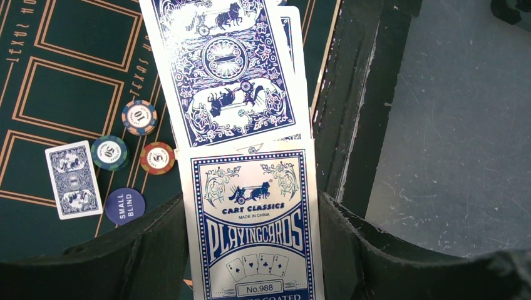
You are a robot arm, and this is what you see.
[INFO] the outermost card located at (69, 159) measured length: 0.089 metres
